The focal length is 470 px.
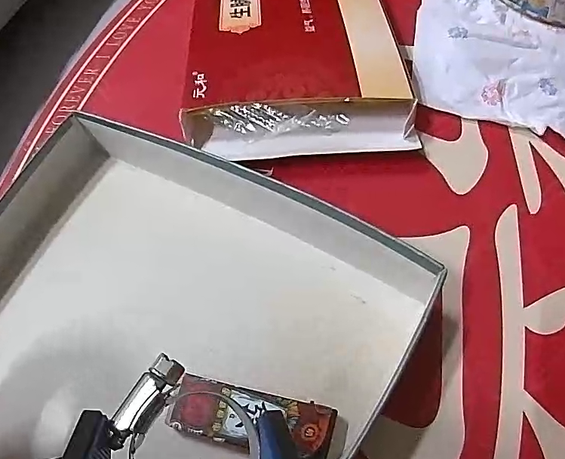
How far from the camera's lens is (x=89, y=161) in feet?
0.831

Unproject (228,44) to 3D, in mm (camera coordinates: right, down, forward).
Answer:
(-28, -112, 267)

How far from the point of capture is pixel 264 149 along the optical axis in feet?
0.793

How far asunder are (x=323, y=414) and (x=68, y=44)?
116.7cm

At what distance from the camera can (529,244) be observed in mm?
214

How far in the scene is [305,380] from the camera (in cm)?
18.8

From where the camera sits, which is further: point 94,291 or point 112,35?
point 112,35

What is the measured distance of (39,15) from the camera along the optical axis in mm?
1137

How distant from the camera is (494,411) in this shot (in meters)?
0.177

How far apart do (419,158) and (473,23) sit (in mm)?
131

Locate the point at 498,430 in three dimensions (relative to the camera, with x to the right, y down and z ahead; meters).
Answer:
(0.098, 0.080, 0.173)

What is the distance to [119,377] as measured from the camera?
0.632 ft

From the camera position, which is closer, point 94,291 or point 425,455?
point 425,455

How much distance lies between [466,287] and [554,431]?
79 millimetres

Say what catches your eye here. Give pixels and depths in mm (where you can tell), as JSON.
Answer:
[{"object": "tissue", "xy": [518, 68], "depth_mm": 267}, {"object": "long red box", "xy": [292, 30], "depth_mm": 268}, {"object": "metal hose clamp", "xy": [150, 396], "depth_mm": 116}, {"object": "tray", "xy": [179, 257], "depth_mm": 221}, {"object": "small red packet", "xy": [254, 419]}]

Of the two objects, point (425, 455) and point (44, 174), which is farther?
point (44, 174)

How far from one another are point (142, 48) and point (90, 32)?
3.006 ft

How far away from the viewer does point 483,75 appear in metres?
0.264
